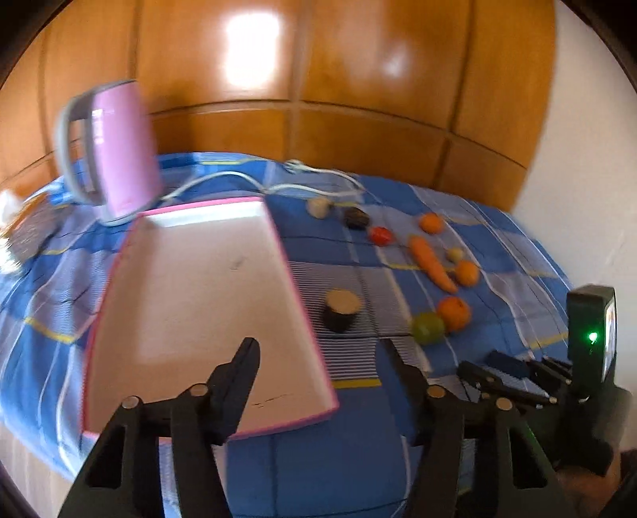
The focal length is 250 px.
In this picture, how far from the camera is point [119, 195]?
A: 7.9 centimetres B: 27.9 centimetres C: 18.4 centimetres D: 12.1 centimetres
B
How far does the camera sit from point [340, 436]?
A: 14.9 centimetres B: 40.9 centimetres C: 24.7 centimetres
A
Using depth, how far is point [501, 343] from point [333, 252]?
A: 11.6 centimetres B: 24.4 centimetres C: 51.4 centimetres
B
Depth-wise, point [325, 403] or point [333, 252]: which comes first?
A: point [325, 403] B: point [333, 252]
A
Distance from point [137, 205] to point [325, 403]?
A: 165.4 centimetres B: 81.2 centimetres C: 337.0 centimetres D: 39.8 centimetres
D
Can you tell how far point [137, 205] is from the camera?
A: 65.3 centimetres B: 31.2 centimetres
B
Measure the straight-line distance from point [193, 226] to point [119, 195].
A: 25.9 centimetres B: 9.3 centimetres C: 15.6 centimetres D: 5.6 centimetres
C
